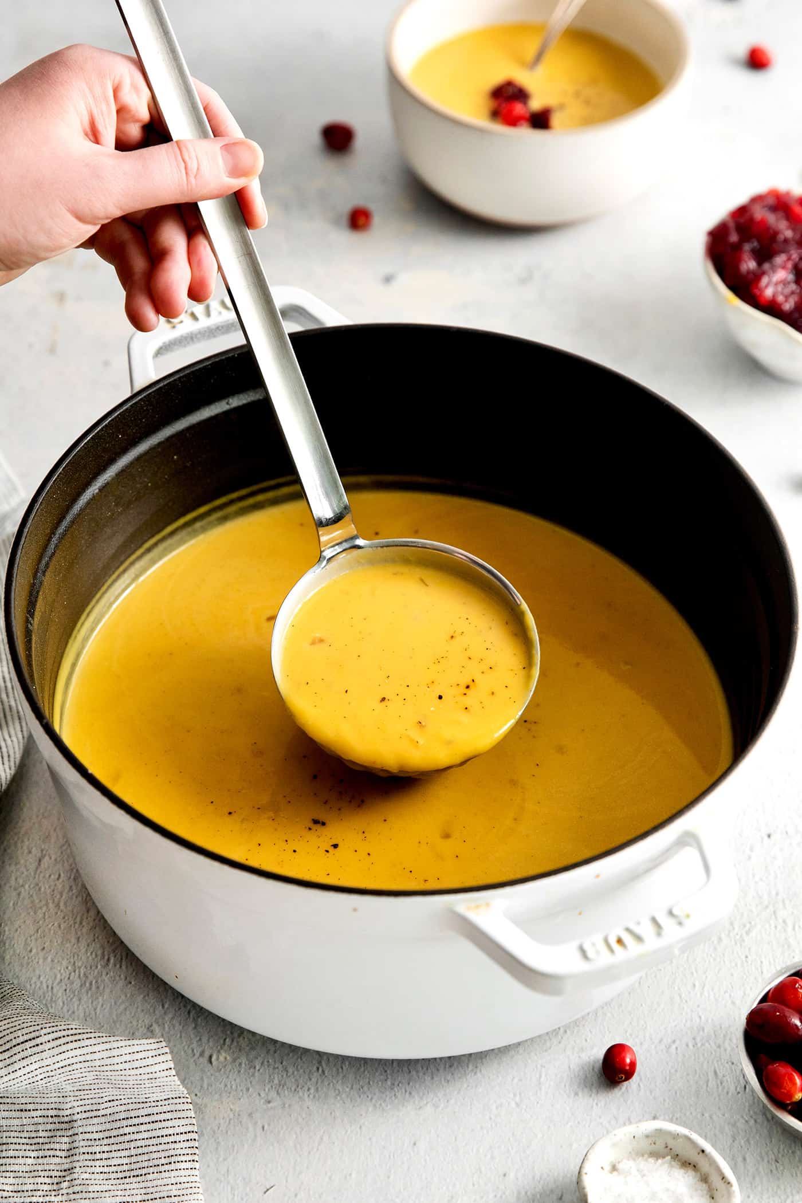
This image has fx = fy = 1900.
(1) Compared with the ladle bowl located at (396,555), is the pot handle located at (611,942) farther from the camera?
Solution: no
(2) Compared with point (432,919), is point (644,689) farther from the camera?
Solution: yes
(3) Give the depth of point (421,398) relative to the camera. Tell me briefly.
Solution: It's about 0.832 metres away.
